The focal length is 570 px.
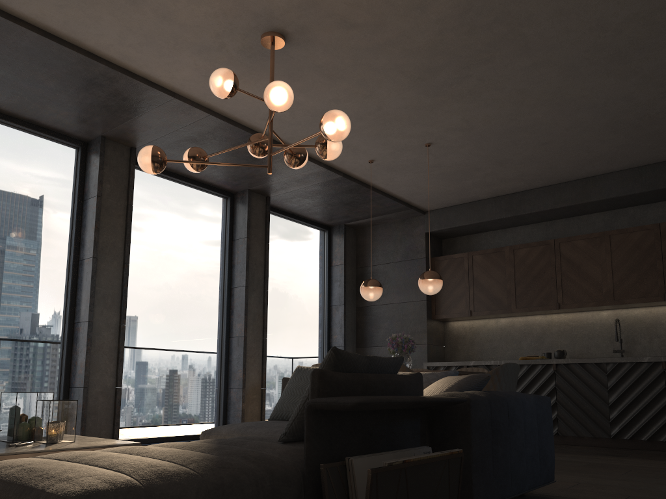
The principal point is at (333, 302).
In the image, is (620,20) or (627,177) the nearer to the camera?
(620,20)

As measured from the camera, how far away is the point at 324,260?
27.9 feet

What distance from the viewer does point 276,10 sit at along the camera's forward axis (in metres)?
3.75

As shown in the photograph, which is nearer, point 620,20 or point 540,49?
point 620,20

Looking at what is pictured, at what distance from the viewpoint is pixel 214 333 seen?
6.78 metres

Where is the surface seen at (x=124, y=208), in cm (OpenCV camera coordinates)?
(-207, -93, 569)

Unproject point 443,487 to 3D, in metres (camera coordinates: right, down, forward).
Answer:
(0.43, 0.73, 2.26)

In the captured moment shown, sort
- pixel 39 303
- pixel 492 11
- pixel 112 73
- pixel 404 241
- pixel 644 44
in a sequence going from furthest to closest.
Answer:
pixel 404 241
pixel 39 303
pixel 112 73
pixel 644 44
pixel 492 11

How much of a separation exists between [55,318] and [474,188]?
490cm

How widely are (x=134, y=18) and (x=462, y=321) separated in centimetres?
563

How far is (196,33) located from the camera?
13.2 feet

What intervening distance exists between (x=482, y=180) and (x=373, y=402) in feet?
17.5

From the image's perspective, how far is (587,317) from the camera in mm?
6950

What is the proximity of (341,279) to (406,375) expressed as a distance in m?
5.72

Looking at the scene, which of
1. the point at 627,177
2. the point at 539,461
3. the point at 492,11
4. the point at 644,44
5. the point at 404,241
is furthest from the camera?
the point at 404,241

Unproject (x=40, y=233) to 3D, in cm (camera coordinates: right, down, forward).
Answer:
(-269, -63, 529)

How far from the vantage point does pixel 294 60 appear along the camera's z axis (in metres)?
4.33

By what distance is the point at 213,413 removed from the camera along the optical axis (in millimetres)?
6662

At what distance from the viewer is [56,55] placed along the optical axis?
420 centimetres

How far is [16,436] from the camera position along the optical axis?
9.83 feet

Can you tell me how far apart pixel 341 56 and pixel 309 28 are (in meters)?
0.40

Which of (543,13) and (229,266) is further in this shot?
(229,266)

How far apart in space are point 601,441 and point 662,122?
3.28 meters
